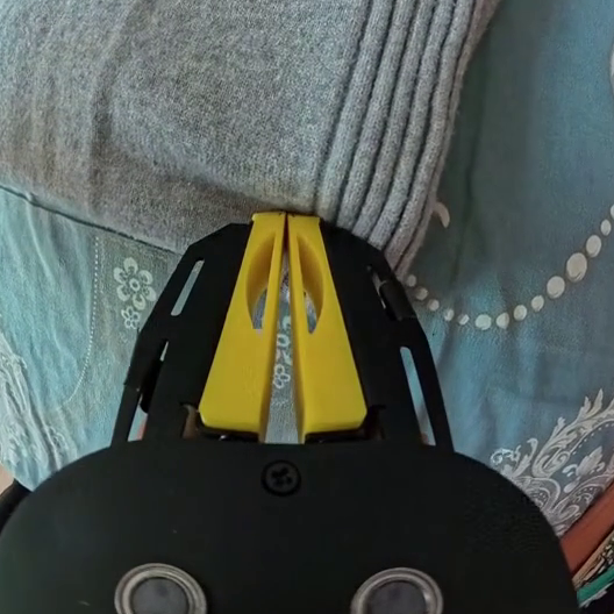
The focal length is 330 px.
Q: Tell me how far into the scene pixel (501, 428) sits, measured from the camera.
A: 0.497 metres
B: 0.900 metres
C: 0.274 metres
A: C
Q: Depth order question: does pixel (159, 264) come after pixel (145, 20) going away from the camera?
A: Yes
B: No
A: A
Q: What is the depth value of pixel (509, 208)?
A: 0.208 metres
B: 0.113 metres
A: A
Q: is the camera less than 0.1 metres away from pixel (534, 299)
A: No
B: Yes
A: A
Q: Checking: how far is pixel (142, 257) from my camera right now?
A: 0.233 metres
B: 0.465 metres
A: A
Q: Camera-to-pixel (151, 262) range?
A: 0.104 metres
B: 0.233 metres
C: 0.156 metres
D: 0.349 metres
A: B
